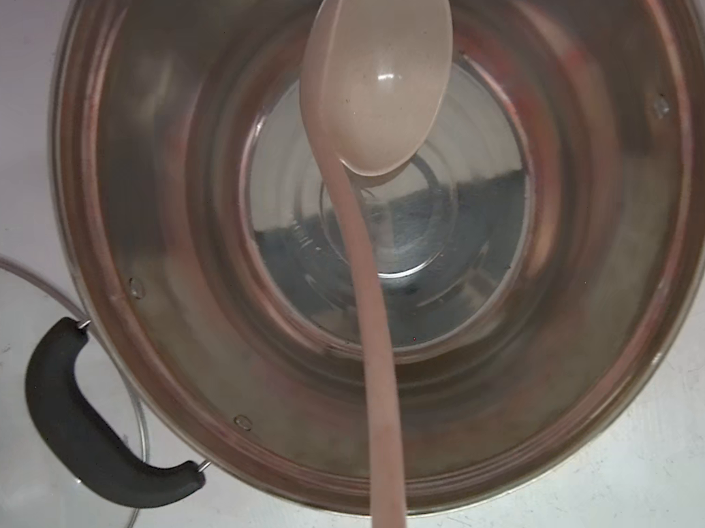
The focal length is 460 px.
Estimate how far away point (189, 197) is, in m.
0.241
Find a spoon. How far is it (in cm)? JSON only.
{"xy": [377, 56], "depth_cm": 21.8}
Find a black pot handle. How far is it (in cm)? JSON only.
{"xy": [73, 427], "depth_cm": 18.4}
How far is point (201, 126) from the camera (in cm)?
23.8
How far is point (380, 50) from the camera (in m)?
0.217
